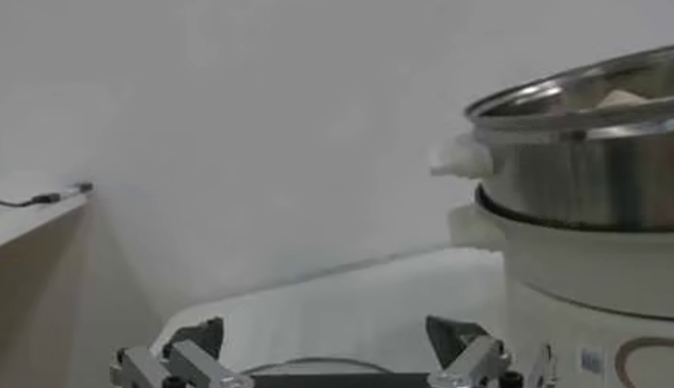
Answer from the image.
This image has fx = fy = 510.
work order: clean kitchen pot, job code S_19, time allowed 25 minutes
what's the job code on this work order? the job code is S_19.
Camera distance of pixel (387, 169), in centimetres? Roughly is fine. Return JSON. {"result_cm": 72}
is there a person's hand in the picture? no, there isn't one
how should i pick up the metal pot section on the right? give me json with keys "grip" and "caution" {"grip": "hold it by the pale side handles and lift it straight up", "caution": "check that it isn't hot and keep it level so nothing spills"}
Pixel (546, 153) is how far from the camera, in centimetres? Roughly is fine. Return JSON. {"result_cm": 32}
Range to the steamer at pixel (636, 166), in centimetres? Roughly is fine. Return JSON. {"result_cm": 28}
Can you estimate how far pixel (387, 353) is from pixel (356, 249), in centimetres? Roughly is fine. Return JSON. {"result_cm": 26}
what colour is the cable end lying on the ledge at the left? it's mostly black.
